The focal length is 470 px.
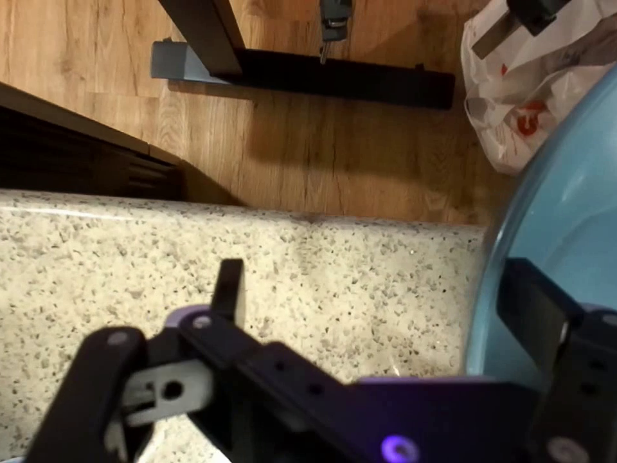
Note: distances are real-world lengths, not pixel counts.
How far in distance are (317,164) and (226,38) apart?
0.416 meters

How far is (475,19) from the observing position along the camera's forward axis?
1.040 metres

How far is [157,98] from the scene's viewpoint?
109.8 centimetres

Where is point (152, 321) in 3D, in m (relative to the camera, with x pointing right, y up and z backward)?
(-0.096, -0.055, -0.286)

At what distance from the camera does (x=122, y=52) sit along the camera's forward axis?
1.085 m

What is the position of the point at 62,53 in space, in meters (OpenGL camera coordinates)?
(-0.578, 0.419, -1.084)

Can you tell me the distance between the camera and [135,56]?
3.567 feet

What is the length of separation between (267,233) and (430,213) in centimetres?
90.2

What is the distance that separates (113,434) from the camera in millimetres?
82

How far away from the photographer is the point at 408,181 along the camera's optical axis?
3.685ft

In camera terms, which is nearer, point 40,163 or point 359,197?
point 40,163

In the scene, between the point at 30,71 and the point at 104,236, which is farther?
the point at 30,71

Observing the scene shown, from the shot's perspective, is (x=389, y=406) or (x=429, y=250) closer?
(x=389, y=406)

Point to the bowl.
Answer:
(612,193)

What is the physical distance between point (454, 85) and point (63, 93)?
2.995ft

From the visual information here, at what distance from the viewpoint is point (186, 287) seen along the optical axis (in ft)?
0.936

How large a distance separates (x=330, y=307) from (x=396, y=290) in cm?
4.1

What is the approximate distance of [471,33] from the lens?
1.044m
